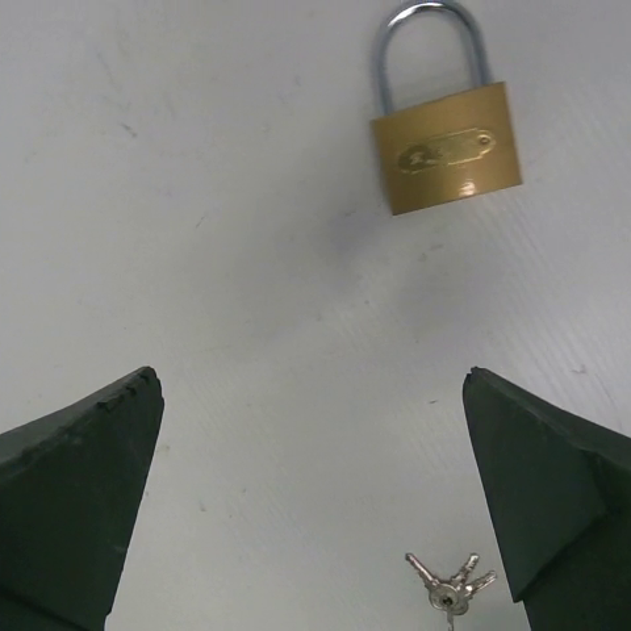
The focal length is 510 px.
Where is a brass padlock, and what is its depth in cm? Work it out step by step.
Pixel: (446, 150)
Endpoints: (381, 112), (504, 87)
Size in the image = sqrt((504 - 381)**2 + (112 - 87)**2) = 126 px
Actual size ~ 6.1 cm
Distance from the camera = focal length * actual size / size in the image = 510 * 6.1 / 126 = 24.7 cm
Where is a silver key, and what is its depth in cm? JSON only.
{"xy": [450, 597], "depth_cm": 32.7}
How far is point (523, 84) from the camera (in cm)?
25.3
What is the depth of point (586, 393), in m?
0.281
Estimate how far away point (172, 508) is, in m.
0.358
